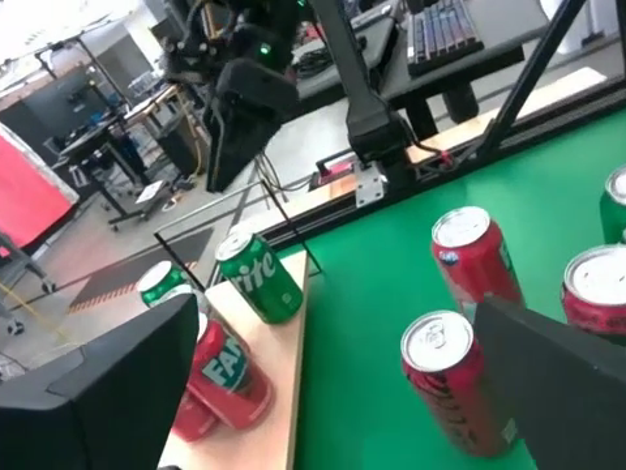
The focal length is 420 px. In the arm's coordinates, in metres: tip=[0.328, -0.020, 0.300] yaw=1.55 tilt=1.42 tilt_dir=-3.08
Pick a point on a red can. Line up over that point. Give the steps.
Red can: pixel (618, 289)
Going straight down, the gripper lands: below the image
Error right in the image ~ 0.130 m
Error up in the image ~ 0.135 m
Image right, in the arm's axes = (cos(yaw), sin(yaw)) = (cos(1.55), sin(1.55)) = (0.021, 1.000)
Image up, in the arm's axes = (-sin(yaw), cos(yaw)) = (-1.000, 0.021)
Move = error right * image right + error up * image up = 0.130 * (0.021, 1.000) + 0.135 * (-1.000, 0.021) = (-0.132, 0.133) m
New position = tip + move = (0.328, -0.020) + (-0.132, 0.133) = (0.196, 0.113) m
Length of the move = sqrt((-0.132)**2 + 0.133**2) = 0.187 m
Lined up before moving (within 0.02 m)? 0.187 >= 0.02, so no
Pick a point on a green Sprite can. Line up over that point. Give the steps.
Green Sprite can: pixel (253, 269)
Going straight down, the gripper lands: below the image
Error right in the image ~ -0.153 m
Error up in the image ~ 0.326 m
Image right, in the arm's axes = (cos(yaw), sin(yaw)) = (cos(1.55), sin(1.55)) = (0.021, 1.000)
Image up, in the arm's axes = (-sin(yaw), cos(yaw)) = (-1.000, 0.021)
Move = error right * image right + error up * image up = -0.153 * (0.021, 1.000) + 0.326 * (-1.000, 0.021) = (-0.329, -0.146) m
New position = tip + move = (0.328, -0.020) + (-0.329, -0.146) = (-0.001, -0.166) m
Length of the move = sqrt((-0.329)**2 + (-0.146)**2) = 0.360 m
Lined up before moving (within 0.02 m)? 0.360 >= 0.02, so no
